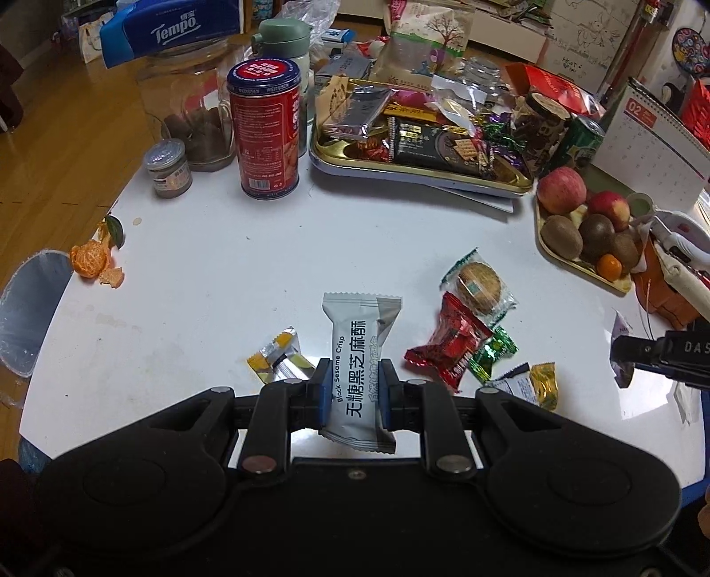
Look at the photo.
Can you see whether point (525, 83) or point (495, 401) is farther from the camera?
point (525, 83)
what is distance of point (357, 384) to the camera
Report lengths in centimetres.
13.3
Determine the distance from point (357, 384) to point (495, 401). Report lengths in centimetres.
6.1
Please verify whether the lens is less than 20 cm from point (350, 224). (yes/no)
No.
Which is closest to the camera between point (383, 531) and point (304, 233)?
point (383, 531)
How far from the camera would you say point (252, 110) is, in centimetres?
27.1
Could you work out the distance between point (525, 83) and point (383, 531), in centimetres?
75.5
